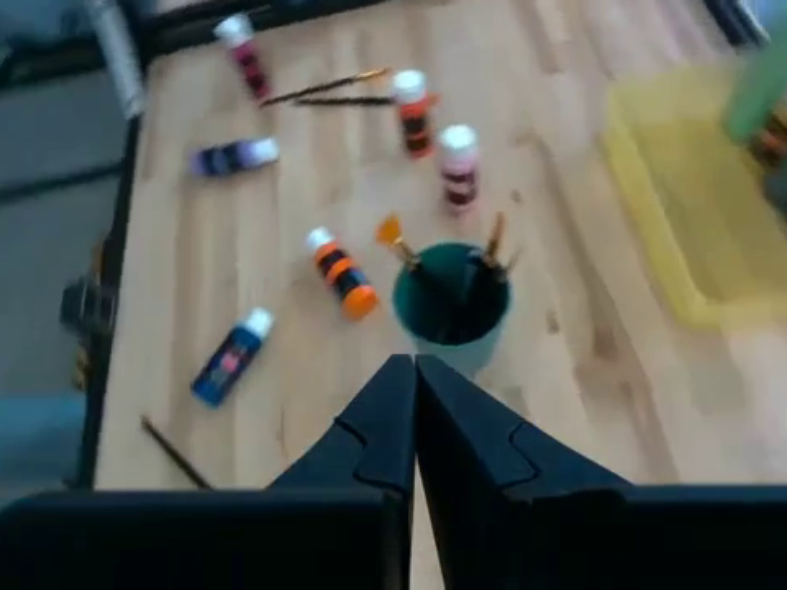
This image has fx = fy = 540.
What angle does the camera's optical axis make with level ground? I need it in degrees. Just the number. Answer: 62
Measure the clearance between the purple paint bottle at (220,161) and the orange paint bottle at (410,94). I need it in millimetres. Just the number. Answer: 148
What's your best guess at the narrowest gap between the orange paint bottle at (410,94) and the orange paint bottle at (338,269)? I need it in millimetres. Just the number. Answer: 133
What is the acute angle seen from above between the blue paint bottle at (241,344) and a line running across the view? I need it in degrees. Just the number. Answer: 58
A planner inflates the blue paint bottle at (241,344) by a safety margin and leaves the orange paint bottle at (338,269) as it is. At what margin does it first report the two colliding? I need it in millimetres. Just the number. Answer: 62
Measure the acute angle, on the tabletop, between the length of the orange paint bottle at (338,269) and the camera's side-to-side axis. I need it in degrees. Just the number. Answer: 60
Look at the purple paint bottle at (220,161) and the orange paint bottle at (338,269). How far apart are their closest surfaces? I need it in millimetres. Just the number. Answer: 133
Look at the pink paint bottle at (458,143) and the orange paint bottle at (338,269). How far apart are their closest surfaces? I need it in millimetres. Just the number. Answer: 115
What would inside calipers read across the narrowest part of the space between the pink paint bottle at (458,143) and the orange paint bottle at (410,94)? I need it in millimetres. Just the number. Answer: 65
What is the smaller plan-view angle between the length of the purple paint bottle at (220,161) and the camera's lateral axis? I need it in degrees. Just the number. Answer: 9
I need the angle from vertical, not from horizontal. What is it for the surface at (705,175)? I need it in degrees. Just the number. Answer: 89
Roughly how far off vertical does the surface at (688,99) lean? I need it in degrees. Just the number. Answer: 5
